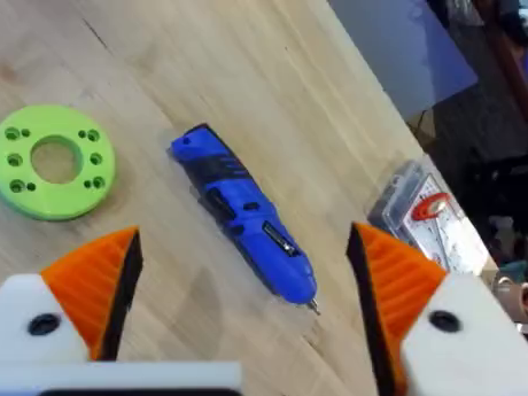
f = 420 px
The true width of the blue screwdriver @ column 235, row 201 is 5.1 centimetres.
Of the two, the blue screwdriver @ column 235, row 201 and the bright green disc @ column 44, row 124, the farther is the blue screwdriver.
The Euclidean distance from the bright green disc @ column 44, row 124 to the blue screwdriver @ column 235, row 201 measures 16.8 centimetres.
